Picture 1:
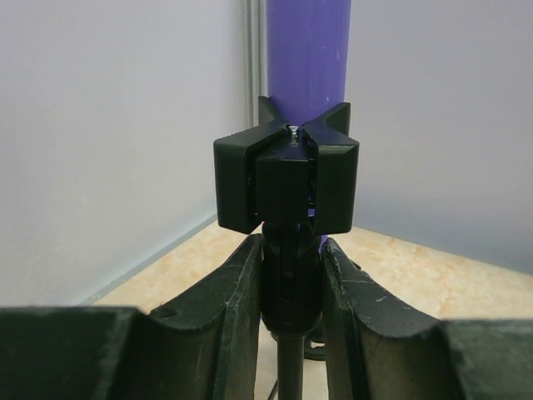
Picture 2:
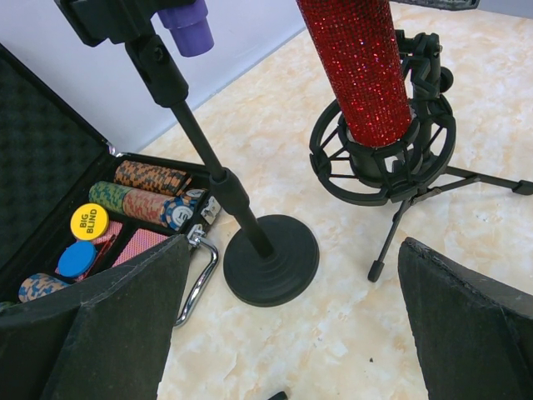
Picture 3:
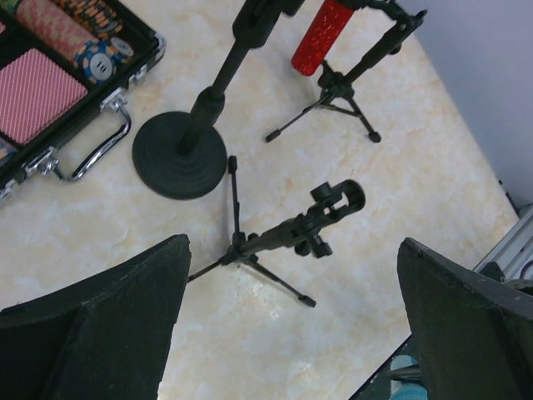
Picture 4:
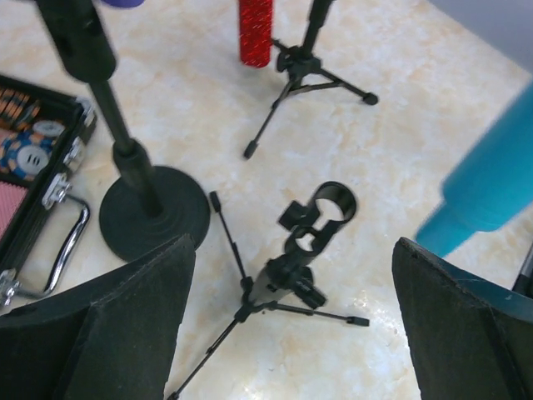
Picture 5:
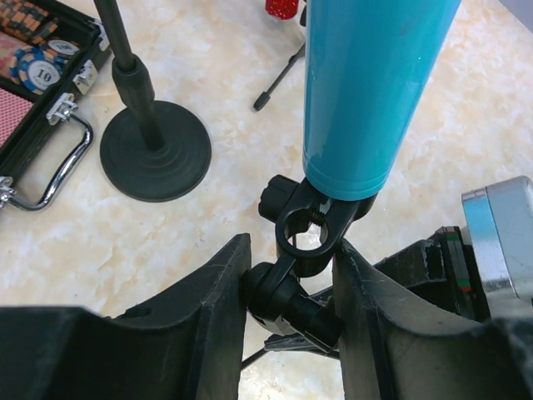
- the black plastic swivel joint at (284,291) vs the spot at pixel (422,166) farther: the spot at pixel (422,166)
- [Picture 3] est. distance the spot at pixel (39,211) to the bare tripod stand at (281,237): 25.3 cm
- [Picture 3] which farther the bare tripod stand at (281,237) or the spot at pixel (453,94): the spot at pixel (453,94)
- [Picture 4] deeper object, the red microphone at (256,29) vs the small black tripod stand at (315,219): the red microphone
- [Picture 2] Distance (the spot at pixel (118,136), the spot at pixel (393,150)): 52.8 cm
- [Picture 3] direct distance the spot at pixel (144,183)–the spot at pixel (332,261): 26.0 cm
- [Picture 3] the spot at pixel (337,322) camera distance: 46.9 cm
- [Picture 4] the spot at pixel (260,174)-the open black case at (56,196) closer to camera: the open black case at (56,196)
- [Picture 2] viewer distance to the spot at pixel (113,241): 48.1 cm
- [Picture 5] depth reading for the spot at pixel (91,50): 36.6 cm
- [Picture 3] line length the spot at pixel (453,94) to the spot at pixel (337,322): 52.0 cm
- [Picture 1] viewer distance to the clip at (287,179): 9.9 cm
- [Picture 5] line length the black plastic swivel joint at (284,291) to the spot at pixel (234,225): 26.6 cm
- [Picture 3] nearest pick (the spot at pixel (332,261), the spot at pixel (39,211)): the spot at pixel (39,211)
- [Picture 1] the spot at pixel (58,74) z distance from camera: 46.1 cm
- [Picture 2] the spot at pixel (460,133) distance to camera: 43.5 cm
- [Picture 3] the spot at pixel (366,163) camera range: 55.8 cm
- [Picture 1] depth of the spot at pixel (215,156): 10.1 cm
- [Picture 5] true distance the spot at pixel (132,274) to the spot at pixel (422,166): 34.5 cm
